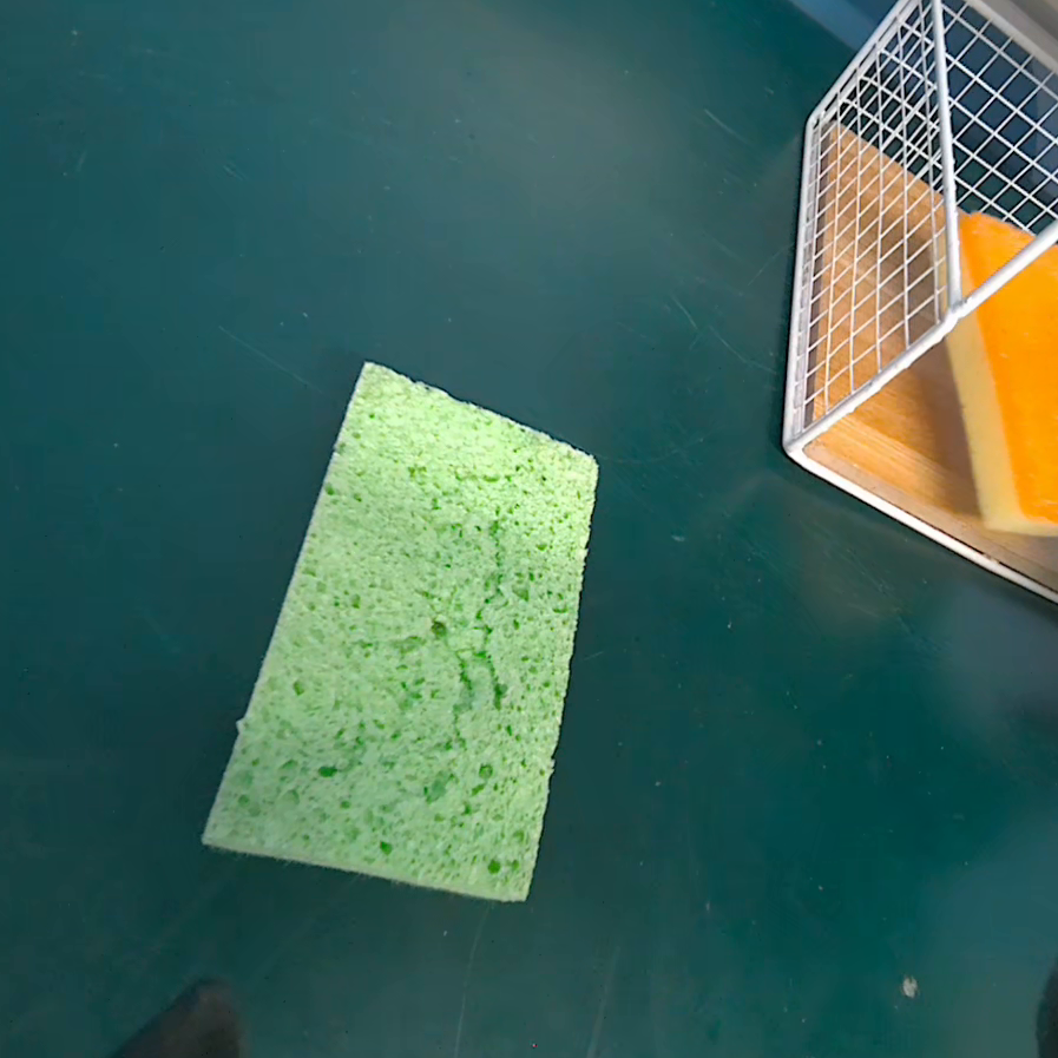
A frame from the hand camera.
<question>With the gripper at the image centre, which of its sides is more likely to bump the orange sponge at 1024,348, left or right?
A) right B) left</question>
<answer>A) right</answer>
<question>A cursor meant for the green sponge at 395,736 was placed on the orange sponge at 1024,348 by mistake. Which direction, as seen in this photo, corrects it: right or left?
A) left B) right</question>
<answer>A) left</answer>
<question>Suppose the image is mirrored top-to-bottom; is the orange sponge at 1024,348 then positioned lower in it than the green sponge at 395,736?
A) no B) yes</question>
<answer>B) yes</answer>
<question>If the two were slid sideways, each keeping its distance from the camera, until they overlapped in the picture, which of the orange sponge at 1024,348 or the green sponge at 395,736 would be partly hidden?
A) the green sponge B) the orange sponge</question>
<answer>B) the orange sponge</answer>
